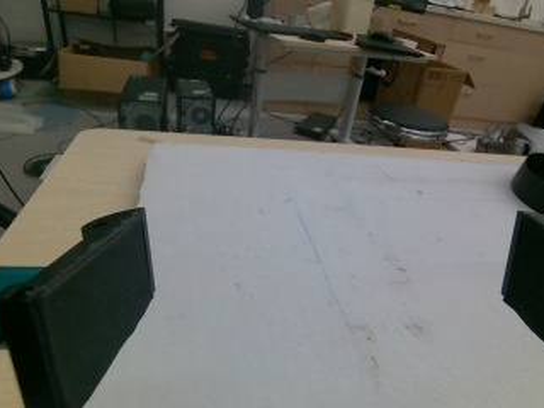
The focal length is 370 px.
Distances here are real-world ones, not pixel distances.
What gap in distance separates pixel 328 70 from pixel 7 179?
2047 mm

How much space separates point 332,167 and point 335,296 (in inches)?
8.06

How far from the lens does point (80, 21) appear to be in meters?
2.80

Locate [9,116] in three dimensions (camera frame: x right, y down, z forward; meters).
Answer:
(-1.503, -0.503, 2.182)

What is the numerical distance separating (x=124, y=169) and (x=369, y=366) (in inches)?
12.23

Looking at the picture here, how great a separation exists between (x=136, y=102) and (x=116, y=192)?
122.0 cm

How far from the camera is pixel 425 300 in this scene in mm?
245

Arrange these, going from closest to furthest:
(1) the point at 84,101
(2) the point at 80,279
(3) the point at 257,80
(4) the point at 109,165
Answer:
(2) the point at 80,279 < (4) the point at 109,165 < (3) the point at 257,80 < (1) the point at 84,101

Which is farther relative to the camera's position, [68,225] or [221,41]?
[221,41]

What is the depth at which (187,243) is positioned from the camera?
0.27 metres

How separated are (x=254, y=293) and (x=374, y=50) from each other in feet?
4.94

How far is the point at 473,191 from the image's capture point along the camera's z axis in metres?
0.41

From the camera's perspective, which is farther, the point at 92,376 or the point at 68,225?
the point at 68,225

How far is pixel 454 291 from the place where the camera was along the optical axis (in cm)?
25.6

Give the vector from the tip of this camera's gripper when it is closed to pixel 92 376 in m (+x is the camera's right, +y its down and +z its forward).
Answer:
(-0.047, 0.023, -0.047)

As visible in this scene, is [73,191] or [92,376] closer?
[92,376]

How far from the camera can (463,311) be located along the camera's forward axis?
0.24m

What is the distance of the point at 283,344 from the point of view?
203mm

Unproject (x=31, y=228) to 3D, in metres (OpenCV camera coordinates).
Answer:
(-0.186, 0.019, 0.294)

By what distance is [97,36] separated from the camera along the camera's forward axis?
2.86 meters

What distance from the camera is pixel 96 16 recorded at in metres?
2.70

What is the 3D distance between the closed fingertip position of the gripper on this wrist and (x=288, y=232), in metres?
0.18

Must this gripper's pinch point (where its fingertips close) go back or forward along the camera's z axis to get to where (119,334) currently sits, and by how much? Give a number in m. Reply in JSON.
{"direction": "back", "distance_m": 0.035}

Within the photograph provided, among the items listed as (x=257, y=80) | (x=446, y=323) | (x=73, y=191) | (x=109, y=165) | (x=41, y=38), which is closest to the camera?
(x=446, y=323)

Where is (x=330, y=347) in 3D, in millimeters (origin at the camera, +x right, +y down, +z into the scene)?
(33, 80, 204)

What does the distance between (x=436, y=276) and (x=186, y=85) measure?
5.628 feet

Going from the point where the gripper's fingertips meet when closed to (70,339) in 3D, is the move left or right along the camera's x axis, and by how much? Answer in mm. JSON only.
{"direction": "left", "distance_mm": 48}
